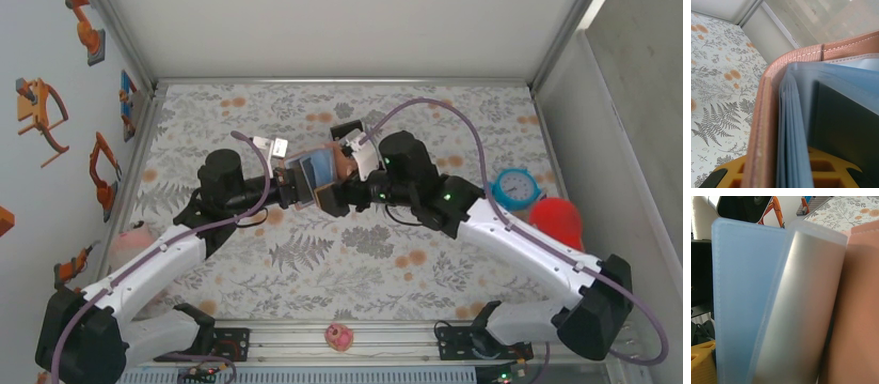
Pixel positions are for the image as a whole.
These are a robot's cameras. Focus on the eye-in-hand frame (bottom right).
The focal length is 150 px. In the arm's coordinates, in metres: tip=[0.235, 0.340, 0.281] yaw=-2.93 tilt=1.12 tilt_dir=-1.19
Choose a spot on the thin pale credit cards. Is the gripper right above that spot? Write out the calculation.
Thin pale credit cards: pixel (800, 309)
Where the gripper would land: (798, 345)
Gap right in the picture ≈ 0.015 m
Gap up in the picture ≈ 0.002 m
Picture right, in the arm's axes = (cos(yaw), sin(yaw)) = (cos(-2.93), sin(-2.93)) = (-0.978, -0.210)
Picture up, in the arm's axes = (-sin(yaw), cos(yaw)) = (0.210, -0.978)
Move = gap right × picture right + gap up × picture up = 0.015 × (-0.978, -0.210) + 0.002 × (0.210, -0.978) = (-0.014, -0.005) m
Goal = tip + move = (0.235, 0.340) + (-0.014, -0.005) = (0.221, 0.335) m
Distance to move = √((-0.014)² + (-0.005)²) = 0.015 m
Lined up (within 0.02 m)? 0.015 < 0.02, so yes
